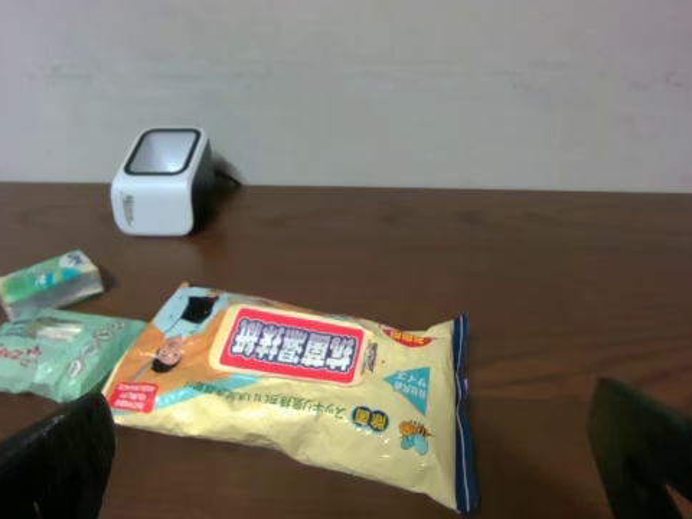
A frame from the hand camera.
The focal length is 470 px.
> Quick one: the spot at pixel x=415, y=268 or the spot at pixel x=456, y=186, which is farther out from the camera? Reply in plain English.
Of the spot at pixel x=456, y=186 and the spot at pixel x=415, y=268, the more remote from the camera is the spot at pixel x=456, y=186.
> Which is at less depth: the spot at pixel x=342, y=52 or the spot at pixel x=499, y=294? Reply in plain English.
Comparing the spot at pixel x=342, y=52 with the spot at pixel x=499, y=294, the nearer to the camera is the spot at pixel x=499, y=294.
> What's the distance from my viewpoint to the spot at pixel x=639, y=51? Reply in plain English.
The camera's distance to the spot at pixel x=639, y=51 comes out to 0.494m.
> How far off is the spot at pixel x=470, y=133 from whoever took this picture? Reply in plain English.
The camera sees the spot at pixel x=470, y=133 at a depth of 0.553m.
